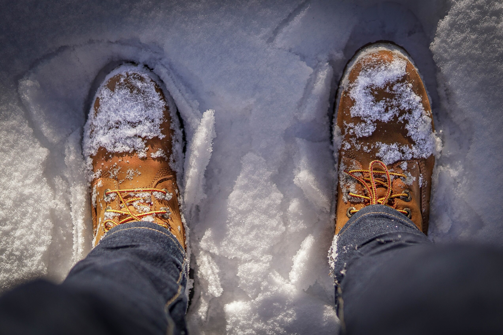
the brown leather boot at column 384, row 137 grip opening: 4 in
depth reading for the brown leather boot at column 384, row 137: 15 in
